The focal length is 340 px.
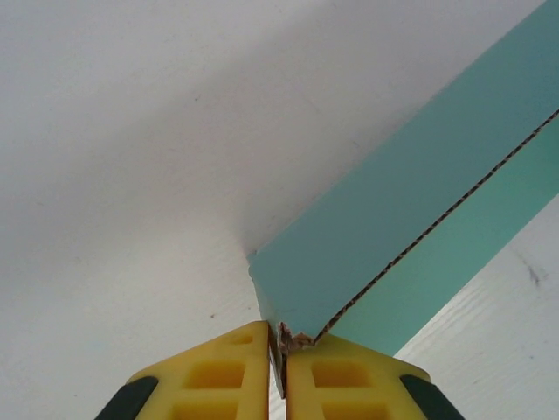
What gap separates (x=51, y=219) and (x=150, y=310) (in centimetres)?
7.6

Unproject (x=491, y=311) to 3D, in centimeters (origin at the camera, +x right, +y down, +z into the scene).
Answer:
(13.9, 6.5, 21.9)

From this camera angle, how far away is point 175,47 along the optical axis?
0.201 metres

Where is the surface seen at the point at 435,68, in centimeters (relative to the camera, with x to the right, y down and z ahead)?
(10.2, -9.0, 21.7)

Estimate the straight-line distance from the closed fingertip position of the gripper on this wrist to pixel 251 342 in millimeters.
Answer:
17

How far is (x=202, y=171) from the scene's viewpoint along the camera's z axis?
0.660ft

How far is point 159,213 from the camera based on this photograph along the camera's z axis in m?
0.198

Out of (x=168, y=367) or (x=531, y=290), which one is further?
(x=531, y=290)

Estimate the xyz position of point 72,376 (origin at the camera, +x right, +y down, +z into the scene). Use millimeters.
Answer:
(-115, 94, 192)

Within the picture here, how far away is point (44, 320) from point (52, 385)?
37mm

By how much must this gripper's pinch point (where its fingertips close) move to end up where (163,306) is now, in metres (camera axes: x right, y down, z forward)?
(-0.067, 0.021, 0.105)

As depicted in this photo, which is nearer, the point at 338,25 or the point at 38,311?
the point at 38,311

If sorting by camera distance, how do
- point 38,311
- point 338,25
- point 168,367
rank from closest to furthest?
point 168,367, point 38,311, point 338,25

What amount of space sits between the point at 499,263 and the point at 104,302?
245 mm

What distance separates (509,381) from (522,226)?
0.100 metres

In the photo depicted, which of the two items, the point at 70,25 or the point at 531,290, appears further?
the point at 531,290

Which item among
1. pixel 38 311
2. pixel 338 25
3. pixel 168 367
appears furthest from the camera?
pixel 338 25

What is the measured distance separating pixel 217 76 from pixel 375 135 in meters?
0.103

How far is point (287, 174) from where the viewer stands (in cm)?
20.6

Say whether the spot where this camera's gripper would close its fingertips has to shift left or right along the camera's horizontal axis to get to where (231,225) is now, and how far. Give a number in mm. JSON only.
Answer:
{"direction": "left", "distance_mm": 28}

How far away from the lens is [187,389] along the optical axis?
0.197ft

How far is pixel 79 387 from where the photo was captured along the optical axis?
19.2cm

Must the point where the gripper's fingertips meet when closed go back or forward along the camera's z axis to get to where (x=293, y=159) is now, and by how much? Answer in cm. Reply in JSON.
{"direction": "forward", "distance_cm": 11.4}

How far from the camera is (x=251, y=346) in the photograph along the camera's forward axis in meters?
0.075

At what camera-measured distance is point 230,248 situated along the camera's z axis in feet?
0.663

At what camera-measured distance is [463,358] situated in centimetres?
21.7

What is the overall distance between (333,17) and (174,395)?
0.725ft
